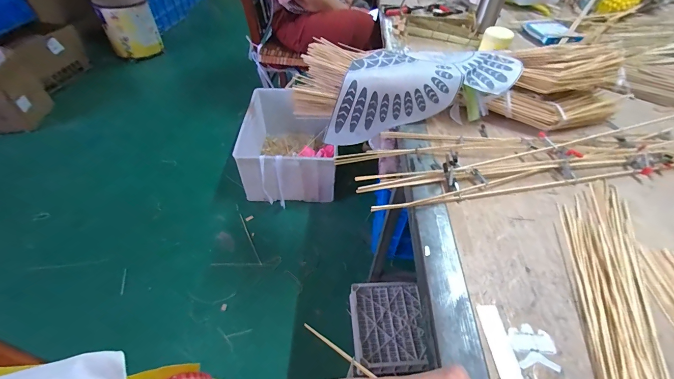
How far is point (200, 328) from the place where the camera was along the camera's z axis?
106.3cm

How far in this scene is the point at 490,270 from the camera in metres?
0.442

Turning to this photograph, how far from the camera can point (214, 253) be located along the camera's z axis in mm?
1211

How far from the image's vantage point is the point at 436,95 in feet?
2.110

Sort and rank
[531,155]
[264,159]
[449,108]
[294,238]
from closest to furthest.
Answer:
[531,155], [449,108], [264,159], [294,238]

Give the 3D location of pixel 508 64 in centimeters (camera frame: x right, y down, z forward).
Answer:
(37.9, -27.6, 65.7)

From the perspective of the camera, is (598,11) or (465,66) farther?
(598,11)

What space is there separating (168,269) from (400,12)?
1330 mm

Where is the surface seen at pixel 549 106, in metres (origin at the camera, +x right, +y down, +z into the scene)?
(0.463, -0.182, 0.650)

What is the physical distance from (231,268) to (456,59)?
1043 millimetres

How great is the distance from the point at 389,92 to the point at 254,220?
874 mm

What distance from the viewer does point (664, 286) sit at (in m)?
0.426

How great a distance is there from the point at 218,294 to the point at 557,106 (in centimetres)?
116.7

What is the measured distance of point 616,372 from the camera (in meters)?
0.351

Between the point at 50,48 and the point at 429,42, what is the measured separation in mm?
1928

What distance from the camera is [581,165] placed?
59.4cm

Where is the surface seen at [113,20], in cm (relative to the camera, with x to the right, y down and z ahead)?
(-131.2, -99.0, 174.6)

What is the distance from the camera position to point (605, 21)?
1134 mm

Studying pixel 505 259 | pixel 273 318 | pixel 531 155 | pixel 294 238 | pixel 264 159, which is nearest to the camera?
pixel 505 259

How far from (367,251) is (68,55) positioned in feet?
6.544

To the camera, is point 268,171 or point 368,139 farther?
point 268,171

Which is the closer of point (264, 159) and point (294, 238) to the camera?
point (264, 159)

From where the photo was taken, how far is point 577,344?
1.232 ft
